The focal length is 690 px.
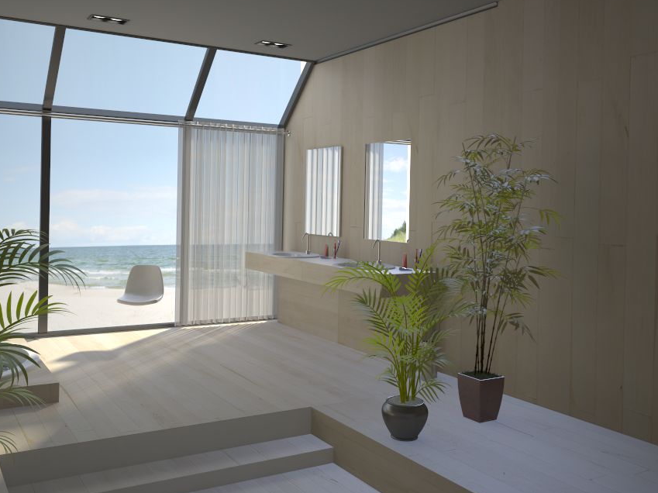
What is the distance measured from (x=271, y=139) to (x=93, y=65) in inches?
415

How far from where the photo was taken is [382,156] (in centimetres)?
602

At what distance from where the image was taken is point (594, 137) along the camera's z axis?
164 inches

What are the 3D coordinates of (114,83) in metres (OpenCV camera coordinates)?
(-5.18, -3.93, 16.25)

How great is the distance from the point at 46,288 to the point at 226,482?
11.1 feet

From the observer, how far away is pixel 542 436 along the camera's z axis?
13.1ft

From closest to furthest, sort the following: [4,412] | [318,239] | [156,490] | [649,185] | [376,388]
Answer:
[156,490]
[649,185]
[4,412]
[376,388]
[318,239]

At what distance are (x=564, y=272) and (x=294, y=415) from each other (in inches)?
75.9

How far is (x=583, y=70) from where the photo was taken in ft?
13.9

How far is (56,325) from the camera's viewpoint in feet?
53.0

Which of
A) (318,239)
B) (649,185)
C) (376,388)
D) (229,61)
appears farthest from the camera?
(229,61)

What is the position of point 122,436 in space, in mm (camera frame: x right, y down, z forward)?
(-1135, 1040, 3798)

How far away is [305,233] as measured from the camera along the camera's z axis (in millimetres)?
6823

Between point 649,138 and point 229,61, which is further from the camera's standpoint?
point 229,61

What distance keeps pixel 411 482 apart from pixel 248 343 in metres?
2.99

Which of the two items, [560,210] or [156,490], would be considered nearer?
[156,490]

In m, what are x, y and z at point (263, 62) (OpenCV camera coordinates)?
(-1.66, -4.70, 17.25)

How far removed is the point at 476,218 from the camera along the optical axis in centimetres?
505

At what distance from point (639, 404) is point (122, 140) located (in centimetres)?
1458

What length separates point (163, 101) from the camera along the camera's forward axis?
16.7m

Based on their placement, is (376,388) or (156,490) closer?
(156,490)

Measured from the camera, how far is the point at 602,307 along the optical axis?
164 inches

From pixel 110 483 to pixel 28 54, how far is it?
14.3 metres
